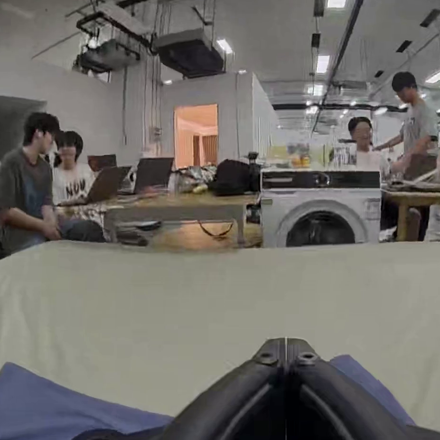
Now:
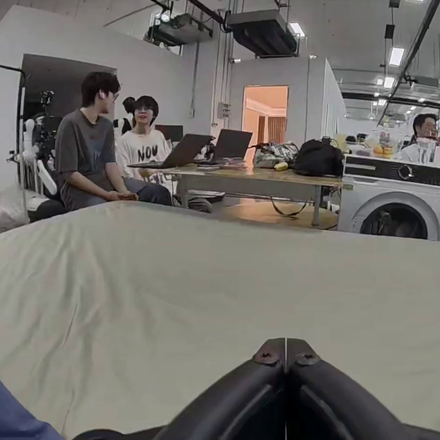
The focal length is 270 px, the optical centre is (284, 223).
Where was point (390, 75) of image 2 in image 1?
[319, 82]
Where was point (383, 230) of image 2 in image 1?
[315, 238]
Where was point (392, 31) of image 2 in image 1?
[318, 39]
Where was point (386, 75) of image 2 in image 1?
[315, 83]
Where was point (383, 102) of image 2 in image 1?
[315, 110]
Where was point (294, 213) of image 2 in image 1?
[223, 233]
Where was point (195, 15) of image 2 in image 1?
[122, 40]
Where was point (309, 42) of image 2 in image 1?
[237, 58]
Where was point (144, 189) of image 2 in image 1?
[74, 226]
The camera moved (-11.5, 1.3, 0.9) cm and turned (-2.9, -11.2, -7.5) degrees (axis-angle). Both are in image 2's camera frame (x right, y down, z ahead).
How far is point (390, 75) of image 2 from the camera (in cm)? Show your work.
Same point in image 1: (319, 82)
Lens distortion: too large to triangulate
Depth ~ 691.5 cm
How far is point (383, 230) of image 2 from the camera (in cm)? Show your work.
Same point in image 1: (315, 238)
Lens distortion: too large to triangulate
Depth ~ 131.4 cm
